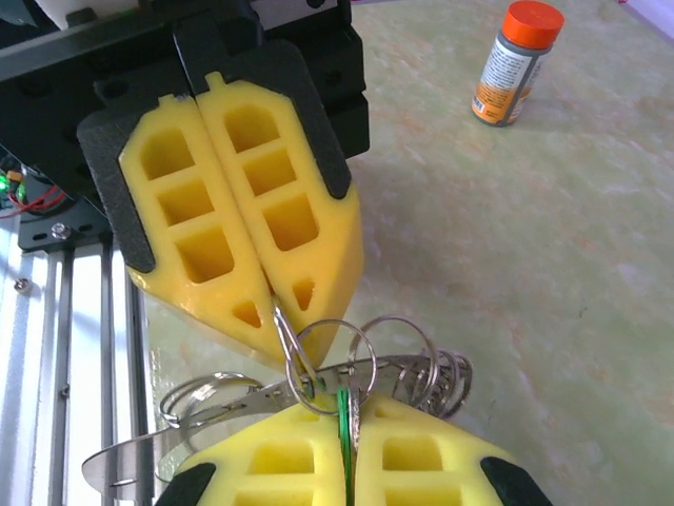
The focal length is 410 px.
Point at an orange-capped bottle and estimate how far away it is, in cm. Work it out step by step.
Location: (516, 63)
Edges: (491, 51), (537, 74)
Apparent size = √((537 - 491)² + (74 - 51)²) = 51 px
Physical size ≈ 5.0 cm
Depth = focal length · physical size / apparent size = 410 · 5.0 / 51 = 40.2 cm
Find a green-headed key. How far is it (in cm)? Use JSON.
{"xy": [342, 405], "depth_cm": 7.8}
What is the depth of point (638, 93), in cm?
49.6
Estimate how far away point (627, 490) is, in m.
0.26
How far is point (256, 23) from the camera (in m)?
0.10
